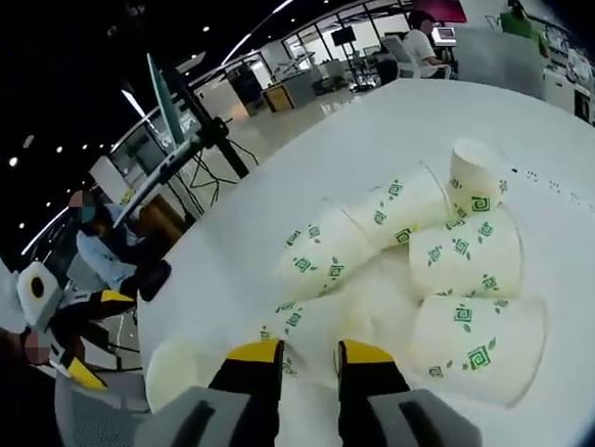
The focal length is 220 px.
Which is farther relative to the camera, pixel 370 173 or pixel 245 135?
pixel 245 135

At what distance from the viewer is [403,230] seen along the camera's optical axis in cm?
16.3

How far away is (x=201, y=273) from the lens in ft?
1.033

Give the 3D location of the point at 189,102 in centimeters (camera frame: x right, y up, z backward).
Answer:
(-29.4, 32.9, -45.8)

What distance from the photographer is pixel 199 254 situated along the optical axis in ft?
1.182

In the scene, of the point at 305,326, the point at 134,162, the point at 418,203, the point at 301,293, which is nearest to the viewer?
the point at 305,326

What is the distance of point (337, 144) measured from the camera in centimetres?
41.9

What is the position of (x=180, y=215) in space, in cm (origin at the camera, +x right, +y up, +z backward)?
(-112.5, 9.2, -183.7)

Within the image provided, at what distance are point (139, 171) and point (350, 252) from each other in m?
6.106

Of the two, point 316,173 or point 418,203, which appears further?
point 316,173

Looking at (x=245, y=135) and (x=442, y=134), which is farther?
(x=245, y=135)

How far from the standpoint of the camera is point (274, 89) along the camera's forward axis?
152.50 inches

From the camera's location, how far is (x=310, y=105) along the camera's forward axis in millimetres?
3831

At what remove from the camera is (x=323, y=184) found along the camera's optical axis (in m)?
0.332

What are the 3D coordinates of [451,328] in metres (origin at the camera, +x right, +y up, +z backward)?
(0.082, -0.055, -0.082)

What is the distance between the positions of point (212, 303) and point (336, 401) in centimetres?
20.1

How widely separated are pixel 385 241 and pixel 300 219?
146 mm

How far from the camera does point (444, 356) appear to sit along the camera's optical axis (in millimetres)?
78

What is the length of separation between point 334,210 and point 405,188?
6.3 cm

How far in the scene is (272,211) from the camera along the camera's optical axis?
1.124 feet

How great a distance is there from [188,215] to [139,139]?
14.068 ft

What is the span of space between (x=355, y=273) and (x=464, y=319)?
12.2cm

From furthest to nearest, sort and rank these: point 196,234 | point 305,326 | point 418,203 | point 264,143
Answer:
1. point 264,143
2. point 196,234
3. point 418,203
4. point 305,326
